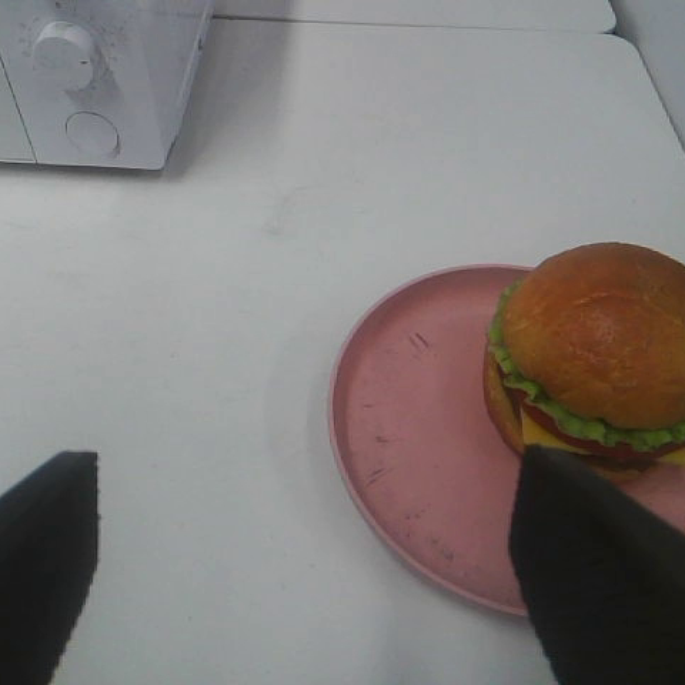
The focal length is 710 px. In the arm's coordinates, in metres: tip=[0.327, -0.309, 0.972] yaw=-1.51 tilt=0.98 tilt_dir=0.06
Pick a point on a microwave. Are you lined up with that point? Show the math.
Microwave: at (23, 73)
Spot straight below the gripper: below the image
Gap right in the image ≈ -0.174 m
Gap up in the image ≈ 0.352 m
Image right, in the arm's axes = (cos(yaw), sin(yaw)) = (cos(-1.51), sin(-1.51)) = (0.061, -0.998)
Image up, in the arm's axes = (-sin(yaw), cos(yaw)) = (0.998, 0.061)
Move = gap right × image right + gap up × image up = -0.174 × (0.061, -0.998) + 0.352 × (0.998, 0.061) = (0.341, 0.195) m
Goal = tip + move = (0.327, -0.309) + (0.341, 0.195) = (0.668, -0.114) m
Distance to move = √(0.341² + 0.195²) = 0.393 m
Lined up (within 0.02 m)? 0.393 ≥ 0.02, so no
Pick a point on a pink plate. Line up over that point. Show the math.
Pink plate: at (407, 414)
Spot straight below the gripper: below the image
Gap right in the image ≈ 0.065 m
Gap up in the image ≈ 0.140 m
Image right, in the arm's axes = (cos(yaw), sin(yaw)) = (cos(-1.51), sin(-1.51)) = (0.061, -0.998)
Image up, in the arm's axes = (-sin(yaw), cos(yaw)) = (0.998, 0.061)
Move = gap right × image right + gap up × image up = 0.065 × (0.061, -0.998) + 0.140 × (0.998, 0.061) = (0.144, -0.056) m
Goal = tip + move = (0.327, -0.309) + (0.144, -0.056) = (0.471, -0.365) m
Distance to move = √(0.144² + (-0.056)²) = 0.155 m
Lined up before the move (within 0.02 m)? 0.155 ≥ 0.02, so no
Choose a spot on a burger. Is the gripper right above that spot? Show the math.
Burger: at (614, 350)
Spot straight below the gripper: below the image
Gap right in the image ≈ 0.140 m
Gap up in the image ≈ 0.124 m
Image right, in the arm's axes = (cos(yaw), sin(yaw)) = (cos(-1.51), sin(-1.51)) = (0.061, -0.998)
Image up, in the arm's axes = (-sin(yaw), cos(yaw)) = (0.998, 0.061)
Move = gap right × image right + gap up × image up = 0.140 × (0.061, -0.998) + 0.124 × (0.998, 0.061) = (0.132, -0.132) m
Goal = tip + move = (0.327, -0.309) + (0.132, -0.132) = (0.459, -0.441) m
Distance to move = √(0.132² + (-0.132)²) = 0.187 m
Lined up (within 0.02 m)? 0.187 ≥ 0.02, so no
